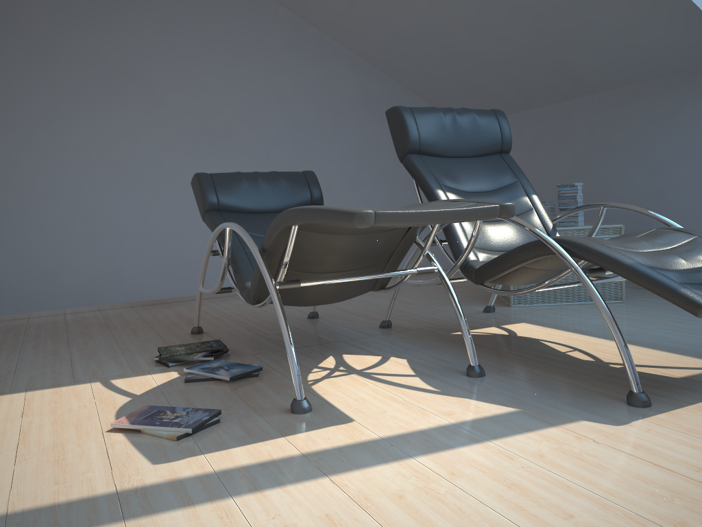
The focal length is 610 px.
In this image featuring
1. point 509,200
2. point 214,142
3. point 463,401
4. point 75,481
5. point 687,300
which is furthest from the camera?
point 214,142

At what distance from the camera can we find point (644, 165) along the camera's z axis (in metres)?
4.44

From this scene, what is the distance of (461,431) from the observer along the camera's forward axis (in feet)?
6.11

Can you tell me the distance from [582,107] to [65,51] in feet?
13.4

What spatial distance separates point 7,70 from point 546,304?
422cm

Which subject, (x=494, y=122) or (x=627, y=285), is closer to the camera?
(x=494, y=122)

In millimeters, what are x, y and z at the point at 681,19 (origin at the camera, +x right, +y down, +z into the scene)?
(1983, -1461, 3644)

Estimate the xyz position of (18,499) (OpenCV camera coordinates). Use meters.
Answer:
(-0.85, 0.60, 1.55)

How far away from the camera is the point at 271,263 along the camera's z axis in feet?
8.23

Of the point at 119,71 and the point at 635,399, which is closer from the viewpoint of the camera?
the point at 635,399

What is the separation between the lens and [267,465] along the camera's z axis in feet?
5.54

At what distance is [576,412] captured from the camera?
1.98 m

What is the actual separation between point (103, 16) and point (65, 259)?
1917 millimetres

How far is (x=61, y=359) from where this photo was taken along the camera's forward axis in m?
3.16

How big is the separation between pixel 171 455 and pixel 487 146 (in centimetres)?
247

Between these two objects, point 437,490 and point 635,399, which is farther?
point 635,399

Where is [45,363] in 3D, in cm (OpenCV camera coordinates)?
(-155, 51, 309)

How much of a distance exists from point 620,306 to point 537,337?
109 cm

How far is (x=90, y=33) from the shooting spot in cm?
473

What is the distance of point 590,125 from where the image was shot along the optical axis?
4.84m

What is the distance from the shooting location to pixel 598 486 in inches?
57.6

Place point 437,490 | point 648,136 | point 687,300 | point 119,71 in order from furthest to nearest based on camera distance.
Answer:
point 119,71 → point 648,136 → point 687,300 → point 437,490

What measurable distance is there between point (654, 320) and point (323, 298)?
190 cm
